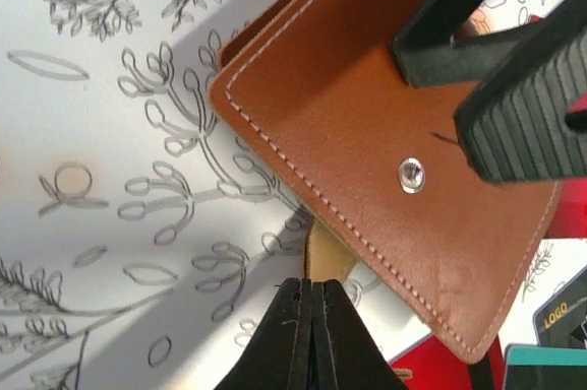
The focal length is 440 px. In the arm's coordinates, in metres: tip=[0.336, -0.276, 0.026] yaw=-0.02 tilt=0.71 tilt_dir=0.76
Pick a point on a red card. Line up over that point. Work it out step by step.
Red card: at (438, 370)
Going straight down, the gripper lands at: (276, 284)
Offset right in the image ≈ 0.058 m
Offset up in the image ≈ -0.035 m
Image right, in the arm's axes = (cos(yaw), sin(yaw)) = (cos(-0.02), sin(-0.02)) = (1.000, -0.020)
Image up, in the arm's axes = (-sin(yaw), cos(yaw)) = (0.020, 1.000)
Move = offset right * image right + offset up * image up = 0.058 * (1.000, -0.020) + (-0.035) * (0.020, 1.000) = (0.057, -0.036) m
Target = tip + move = (0.336, -0.276) + (0.057, -0.036) = (0.393, -0.312) m
Distance to move = sqrt(0.057^2 + (-0.036)^2) = 0.067 m
Lined up to begin with (within 0.02 m)? 0.067 >= 0.02, so no
